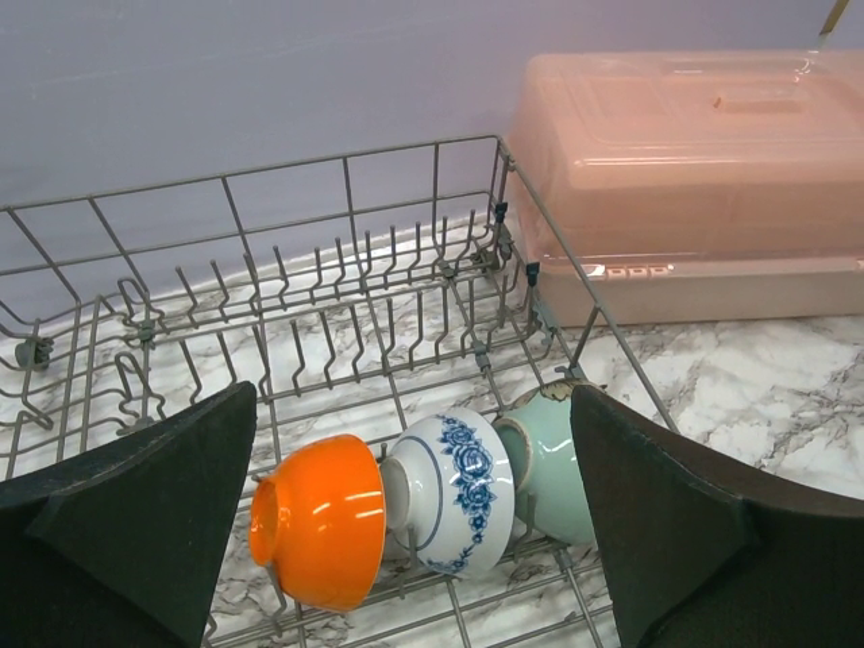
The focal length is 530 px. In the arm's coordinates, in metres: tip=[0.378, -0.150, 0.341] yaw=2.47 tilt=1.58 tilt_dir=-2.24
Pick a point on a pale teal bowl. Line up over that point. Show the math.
Pale teal bowl: pixel (535, 435)
Spot straight below the gripper: (415, 632)
Offset right in the image ≈ 0.078 m
Offset up in the image ≈ 0.094 m
Image right, in the arm's axes = (cos(yaw), sin(yaw)) = (cos(2.47), sin(2.47)) = (-0.783, 0.622)
Image up, in the arm's axes = (-sin(yaw), cos(yaw)) = (-0.622, -0.783)
Move = offset right × image right + offset up × image up = 0.078 × (-0.783, 0.622) + 0.094 × (-0.622, -0.783) = (-0.120, -0.025) m
Goal = tip + move = (0.378, -0.150) + (-0.120, -0.025) = (0.258, -0.175) m
Distance to move = √((-0.120)² + (-0.025)²) = 0.123 m
Lined up already (within 0.02 m)? 0.123 ≥ 0.02, so no
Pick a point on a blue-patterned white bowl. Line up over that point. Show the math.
Blue-patterned white bowl: pixel (446, 471)
Spot straight below the gripper: (415, 632)
Offset right in the image ≈ 0.018 m
Offset up in the image ≈ 0.066 m
Image right, in the arm's axes = (cos(yaw), sin(yaw)) = (cos(2.47), sin(2.47)) = (-0.783, 0.622)
Image up, in the arm's axes = (-sin(yaw), cos(yaw)) = (-0.622, -0.783)
Move = offset right × image right + offset up × image up = 0.018 × (-0.783, 0.622) + 0.066 × (-0.622, -0.783) = (-0.055, -0.040) m
Goal = tip + move = (0.378, -0.150) + (-0.055, -0.040) = (0.323, -0.190) m
Distance to move = √((-0.055)² + (-0.040)²) = 0.068 m
Lined up already (within 0.02 m)? 0.068 ≥ 0.02, so no
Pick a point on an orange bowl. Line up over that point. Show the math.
Orange bowl: pixel (319, 529)
Spot straight below the gripper: (415, 632)
Offset right in the image ≈ -0.059 m
Offset up in the image ≈ 0.032 m
Image right, in the arm's axes = (cos(yaw), sin(yaw)) = (cos(2.47), sin(2.47)) = (-0.783, 0.622)
Image up, in the arm's axes = (-sin(yaw), cos(yaw)) = (-0.622, -0.783)
Move = offset right × image right + offset up × image up = -0.059 × (-0.783, 0.622) + 0.032 × (-0.622, -0.783) = (0.026, -0.062) m
Goal = tip + move = (0.378, -0.150) + (0.026, -0.062) = (0.404, -0.212) m
Distance to move = √(0.026² + (-0.062)²) = 0.067 m
Lined up already (within 0.02 m)? 0.067 ≥ 0.02, so no
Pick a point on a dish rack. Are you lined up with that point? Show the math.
Dish rack: pixel (412, 313)
Spot straight below the gripper: (415, 632)
Offset right in the image ≈ -0.012 m
Offset up in the image ≈ 0.310 m
Image right, in the arm's axes = (cos(yaw), sin(yaw)) = (cos(2.47), sin(2.47)) = (-0.783, 0.622)
Image up, in the arm's axes = (-sin(yaw), cos(yaw)) = (-0.622, -0.783)
Move = offset right × image right + offset up × image up = -0.012 × (-0.783, 0.622) + 0.310 × (-0.622, -0.783) = (-0.183, -0.250) m
Goal = tip + move = (0.378, -0.150) + (-0.183, -0.250) = (0.195, -0.400) m
Distance to move = √((-0.183)² + (-0.250)²) = 0.310 m
Lined up (within 0.02 m)? 0.310 ≥ 0.02, so no
